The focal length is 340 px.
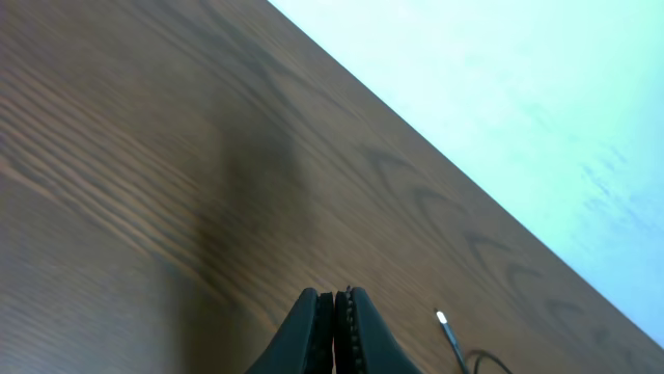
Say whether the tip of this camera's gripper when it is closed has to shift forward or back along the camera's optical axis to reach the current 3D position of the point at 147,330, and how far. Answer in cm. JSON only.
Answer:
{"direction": "forward", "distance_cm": 17.3}

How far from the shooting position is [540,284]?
1.822ft

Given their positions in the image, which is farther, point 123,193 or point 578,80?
point 578,80

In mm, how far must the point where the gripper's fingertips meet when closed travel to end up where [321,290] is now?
271

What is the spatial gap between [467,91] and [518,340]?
0.36m

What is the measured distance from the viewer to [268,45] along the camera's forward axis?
0.43m

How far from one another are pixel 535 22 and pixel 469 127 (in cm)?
15.6

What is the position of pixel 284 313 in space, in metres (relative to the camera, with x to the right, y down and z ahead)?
(-0.049, 0.122, 0.328)

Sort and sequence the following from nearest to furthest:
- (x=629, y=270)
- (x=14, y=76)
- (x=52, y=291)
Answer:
(x=52, y=291) < (x=14, y=76) < (x=629, y=270)

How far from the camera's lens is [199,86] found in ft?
1.19

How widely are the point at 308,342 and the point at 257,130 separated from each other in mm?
337

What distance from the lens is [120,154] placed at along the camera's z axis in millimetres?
301

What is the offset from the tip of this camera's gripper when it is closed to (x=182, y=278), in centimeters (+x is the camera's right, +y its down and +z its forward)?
(-13.2, 4.6, 19.8)

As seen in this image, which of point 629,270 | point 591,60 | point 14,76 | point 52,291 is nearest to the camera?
point 52,291

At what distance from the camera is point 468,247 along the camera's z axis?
49.4 centimetres

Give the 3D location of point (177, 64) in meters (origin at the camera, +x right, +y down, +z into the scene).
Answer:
(-0.168, -0.131, 0.359)

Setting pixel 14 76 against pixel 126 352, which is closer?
pixel 126 352

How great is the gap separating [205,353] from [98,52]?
29.8 centimetres

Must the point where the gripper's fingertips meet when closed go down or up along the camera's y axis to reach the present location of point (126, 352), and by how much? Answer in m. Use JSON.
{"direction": "down", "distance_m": 0.093}

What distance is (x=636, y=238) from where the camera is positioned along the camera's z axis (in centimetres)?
51.1

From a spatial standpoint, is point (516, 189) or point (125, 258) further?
point (516, 189)

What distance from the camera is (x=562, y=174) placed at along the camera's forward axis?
0.48 m

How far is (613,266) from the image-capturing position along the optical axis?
0.57m

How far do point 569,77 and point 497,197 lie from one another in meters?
0.23

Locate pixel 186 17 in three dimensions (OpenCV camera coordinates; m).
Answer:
(-0.170, -0.195, 0.384)

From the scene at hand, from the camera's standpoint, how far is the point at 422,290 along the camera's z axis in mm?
424

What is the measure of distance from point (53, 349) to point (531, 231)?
651 mm
